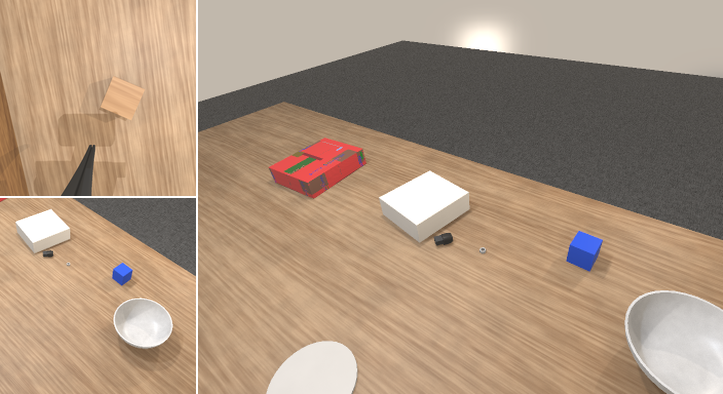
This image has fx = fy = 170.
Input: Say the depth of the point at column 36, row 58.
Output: 30.2 cm
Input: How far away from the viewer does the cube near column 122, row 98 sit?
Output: 23.7 cm
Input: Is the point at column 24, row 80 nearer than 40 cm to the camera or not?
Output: yes
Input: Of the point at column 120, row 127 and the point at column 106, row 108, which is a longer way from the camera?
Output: the point at column 120, row 127
